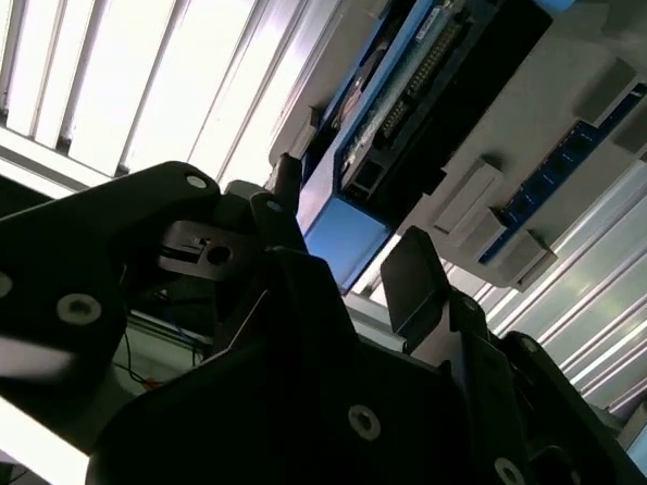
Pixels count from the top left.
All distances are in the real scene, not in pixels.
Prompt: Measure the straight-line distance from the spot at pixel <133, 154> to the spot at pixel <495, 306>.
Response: 29.4 centimetres

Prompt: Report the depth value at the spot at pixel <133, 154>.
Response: 28.3 centimetres

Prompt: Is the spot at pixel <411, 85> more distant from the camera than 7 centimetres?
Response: Yep

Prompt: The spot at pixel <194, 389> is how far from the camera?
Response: 6.4 centimetres

